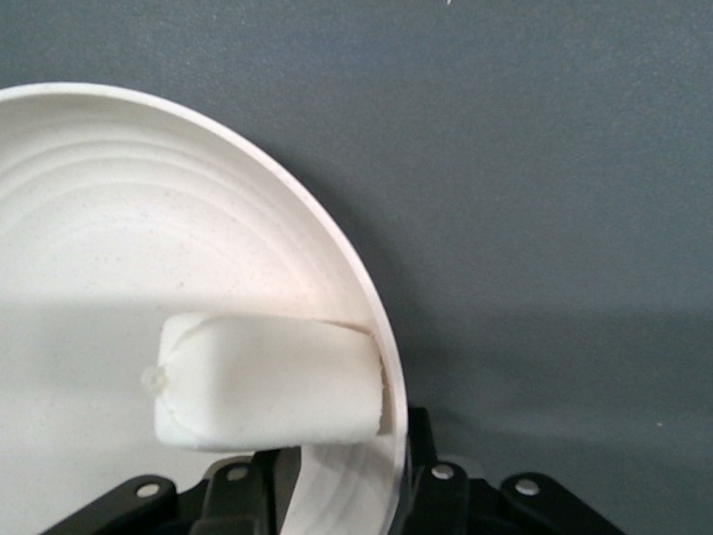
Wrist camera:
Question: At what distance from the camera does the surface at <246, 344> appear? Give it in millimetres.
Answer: 122

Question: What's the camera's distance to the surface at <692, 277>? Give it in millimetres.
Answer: 148

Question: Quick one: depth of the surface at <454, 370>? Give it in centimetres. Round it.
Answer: 16

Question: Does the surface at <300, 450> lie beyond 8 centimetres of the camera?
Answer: yes

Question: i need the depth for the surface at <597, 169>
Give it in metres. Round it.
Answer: 0.15

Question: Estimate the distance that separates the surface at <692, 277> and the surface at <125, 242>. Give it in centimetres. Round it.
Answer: 18

